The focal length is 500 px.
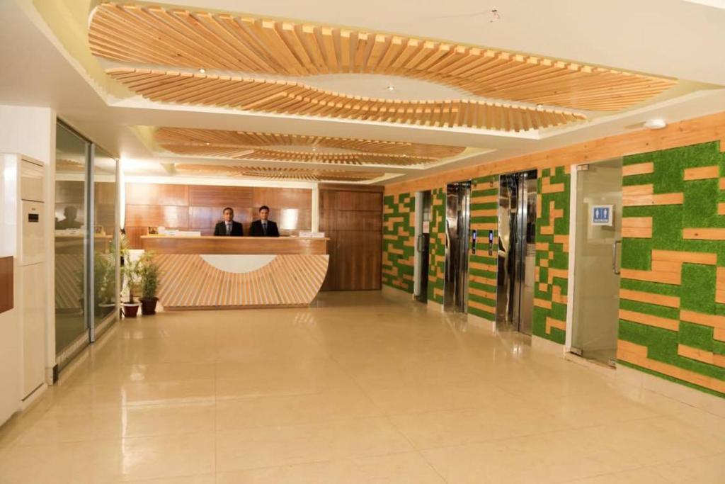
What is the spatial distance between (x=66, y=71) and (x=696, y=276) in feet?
18.3

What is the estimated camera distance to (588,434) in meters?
3.99

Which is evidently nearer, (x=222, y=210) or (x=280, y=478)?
(x=280, y=478)

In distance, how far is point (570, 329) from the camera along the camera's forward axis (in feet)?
20.7

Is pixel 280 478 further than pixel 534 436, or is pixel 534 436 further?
pixel 534 436

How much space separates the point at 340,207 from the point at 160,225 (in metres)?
4.31

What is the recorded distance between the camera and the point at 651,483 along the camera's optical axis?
127 inches

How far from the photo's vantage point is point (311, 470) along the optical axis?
328 cm

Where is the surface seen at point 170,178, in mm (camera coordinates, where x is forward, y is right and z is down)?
(11508, -4447, -1480)

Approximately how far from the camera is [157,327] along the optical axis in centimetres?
771

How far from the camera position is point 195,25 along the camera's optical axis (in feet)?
9.82

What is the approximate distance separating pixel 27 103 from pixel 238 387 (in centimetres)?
333

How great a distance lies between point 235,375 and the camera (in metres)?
5.31

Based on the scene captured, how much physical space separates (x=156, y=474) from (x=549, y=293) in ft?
17.3

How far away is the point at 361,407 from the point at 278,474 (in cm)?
134

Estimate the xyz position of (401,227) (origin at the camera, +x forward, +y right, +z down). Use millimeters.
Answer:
(11719, 912, -352)

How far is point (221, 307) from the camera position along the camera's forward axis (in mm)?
9461

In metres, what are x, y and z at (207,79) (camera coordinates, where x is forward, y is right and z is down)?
(4.05, -1.27, -1.33)

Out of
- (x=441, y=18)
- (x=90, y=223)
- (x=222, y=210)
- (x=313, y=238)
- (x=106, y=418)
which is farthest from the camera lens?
(x=222, y=210)

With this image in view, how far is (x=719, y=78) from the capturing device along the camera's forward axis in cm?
354

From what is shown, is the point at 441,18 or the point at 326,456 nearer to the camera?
the point at 441,18

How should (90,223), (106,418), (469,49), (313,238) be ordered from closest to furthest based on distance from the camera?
(469,49), (106,418), (90,223), (313,238)

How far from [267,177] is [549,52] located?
9013 mm
